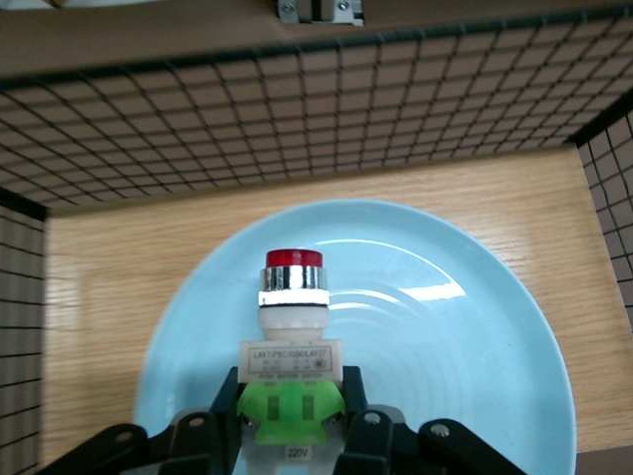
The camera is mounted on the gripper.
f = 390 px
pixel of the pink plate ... Not in view
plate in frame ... Yes
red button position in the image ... (293, 338)
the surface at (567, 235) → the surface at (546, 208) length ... 0.7 inches
